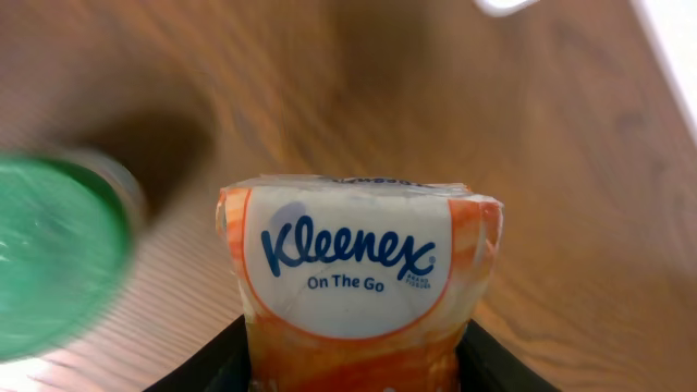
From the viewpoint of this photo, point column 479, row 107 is 27.2 cm away.
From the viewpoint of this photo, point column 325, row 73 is 21.7 cm away.
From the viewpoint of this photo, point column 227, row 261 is 21.2 cm away.
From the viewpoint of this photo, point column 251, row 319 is 6.9 cm away.
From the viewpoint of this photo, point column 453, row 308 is 6.8 cm away.
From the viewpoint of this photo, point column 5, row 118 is 16.0 cm away.
